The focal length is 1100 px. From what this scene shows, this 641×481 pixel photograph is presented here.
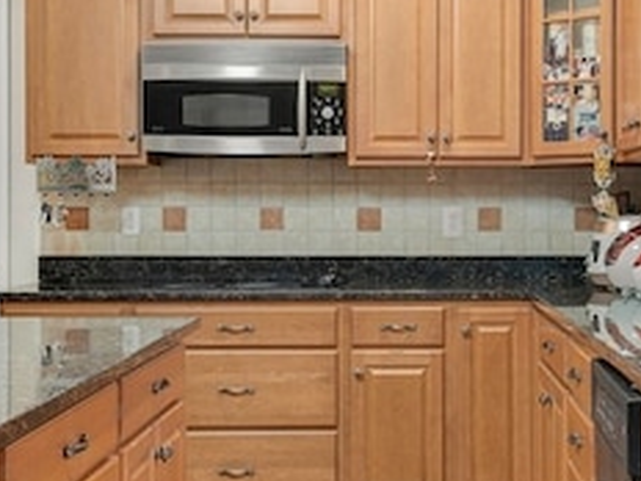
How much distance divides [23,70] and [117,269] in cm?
88

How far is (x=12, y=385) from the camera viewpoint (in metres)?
1.89

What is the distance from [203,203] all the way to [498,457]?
1586mm

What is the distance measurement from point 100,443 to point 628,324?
4.26 feet

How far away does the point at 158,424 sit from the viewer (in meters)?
2.62

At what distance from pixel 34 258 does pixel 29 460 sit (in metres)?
2.97

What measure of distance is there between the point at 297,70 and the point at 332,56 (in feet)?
0.47

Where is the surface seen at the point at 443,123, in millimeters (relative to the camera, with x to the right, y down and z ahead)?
(470, -447, 4129)

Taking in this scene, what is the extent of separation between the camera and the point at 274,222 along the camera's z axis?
4.51 meters

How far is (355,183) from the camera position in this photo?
448 centimetres

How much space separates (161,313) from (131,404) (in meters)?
1.56

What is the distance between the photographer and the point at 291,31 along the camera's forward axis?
13.7 ft

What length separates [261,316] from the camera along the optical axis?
3.92 m

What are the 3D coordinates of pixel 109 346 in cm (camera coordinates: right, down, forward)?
(-44, 22, 239)

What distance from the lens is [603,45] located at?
152 inches

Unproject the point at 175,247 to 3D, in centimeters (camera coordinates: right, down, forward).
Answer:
(-58, 2, 456)

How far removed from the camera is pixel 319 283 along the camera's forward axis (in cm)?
437

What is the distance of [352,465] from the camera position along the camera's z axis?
393cm
